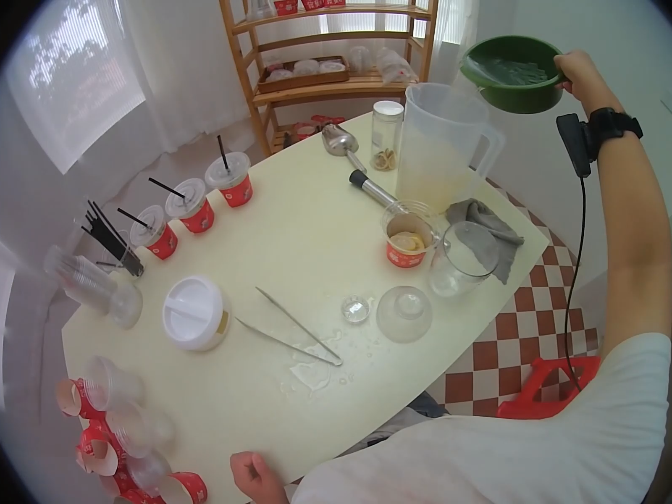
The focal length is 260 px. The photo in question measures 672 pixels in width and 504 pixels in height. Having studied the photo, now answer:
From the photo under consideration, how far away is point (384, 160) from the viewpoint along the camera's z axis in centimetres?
53.8

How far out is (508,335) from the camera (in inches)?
40.16

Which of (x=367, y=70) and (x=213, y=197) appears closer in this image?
(x=213, y=197)

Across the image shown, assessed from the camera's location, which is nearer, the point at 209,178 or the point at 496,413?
the point at 209,178

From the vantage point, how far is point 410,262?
413 mm

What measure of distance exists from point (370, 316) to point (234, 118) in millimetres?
1197

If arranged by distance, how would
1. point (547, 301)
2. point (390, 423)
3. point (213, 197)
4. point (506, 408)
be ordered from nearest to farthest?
point (390, 423)
point (213, 197)
point (506, 408)
point (547, 301)

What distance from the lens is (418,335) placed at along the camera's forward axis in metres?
0.372

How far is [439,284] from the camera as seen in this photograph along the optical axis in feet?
1.358

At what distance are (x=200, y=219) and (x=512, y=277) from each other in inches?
24.76

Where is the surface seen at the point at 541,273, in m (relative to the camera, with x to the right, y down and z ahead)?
(1.208, 0.117, 1.169)

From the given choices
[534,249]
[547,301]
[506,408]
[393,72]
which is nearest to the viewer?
[534,249]

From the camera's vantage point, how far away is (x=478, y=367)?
3.192ft

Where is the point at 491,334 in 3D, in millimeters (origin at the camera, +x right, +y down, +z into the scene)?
(743, 392, 1033)

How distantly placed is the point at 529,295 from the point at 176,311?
153.1 centimetres

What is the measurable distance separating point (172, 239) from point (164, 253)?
3.7 cm

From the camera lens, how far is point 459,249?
0.427m

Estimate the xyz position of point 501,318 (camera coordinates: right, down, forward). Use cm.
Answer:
(82.2, 32.5, 106.3)

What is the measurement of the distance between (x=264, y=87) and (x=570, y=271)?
1.926 m

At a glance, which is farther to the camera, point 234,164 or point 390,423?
point 234,164

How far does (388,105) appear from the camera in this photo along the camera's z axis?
435 millimetres

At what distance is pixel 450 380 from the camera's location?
0.967m

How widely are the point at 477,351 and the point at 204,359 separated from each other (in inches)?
44.28
